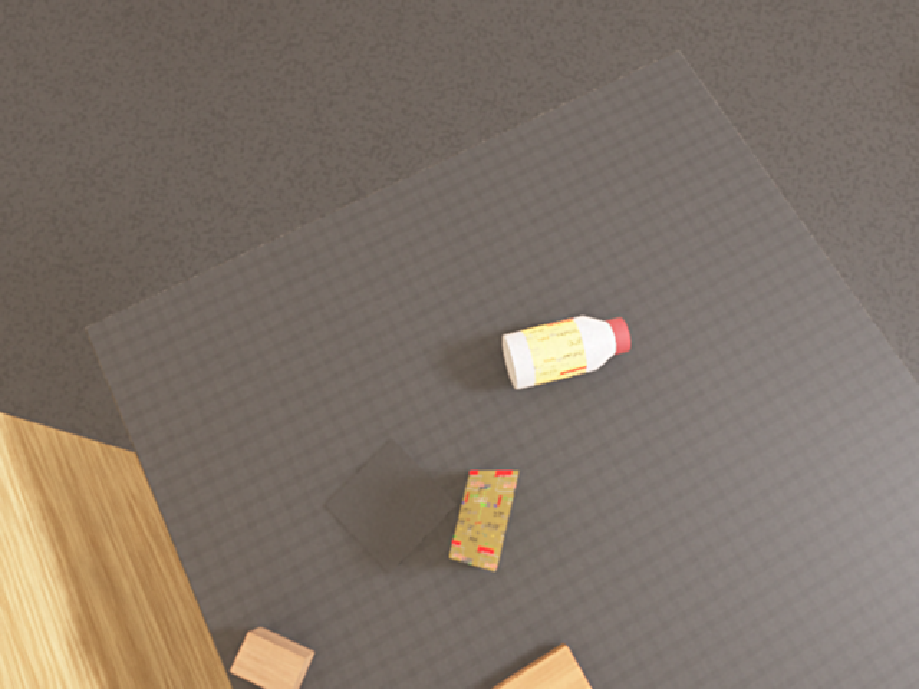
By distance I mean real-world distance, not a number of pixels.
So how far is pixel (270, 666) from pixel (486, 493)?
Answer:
~206 mm
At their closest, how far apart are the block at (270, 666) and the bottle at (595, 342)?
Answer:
~266 mm
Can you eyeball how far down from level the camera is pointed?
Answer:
~74°
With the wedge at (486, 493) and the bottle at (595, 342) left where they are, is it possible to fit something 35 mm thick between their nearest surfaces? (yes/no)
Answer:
yes
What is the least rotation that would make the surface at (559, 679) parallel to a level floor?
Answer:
~0°
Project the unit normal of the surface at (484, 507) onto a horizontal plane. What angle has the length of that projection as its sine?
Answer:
~68°
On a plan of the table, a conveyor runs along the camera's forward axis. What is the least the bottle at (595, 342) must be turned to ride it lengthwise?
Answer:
~74°
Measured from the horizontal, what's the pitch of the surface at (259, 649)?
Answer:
~0°
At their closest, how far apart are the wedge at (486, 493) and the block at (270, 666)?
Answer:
~129 mm
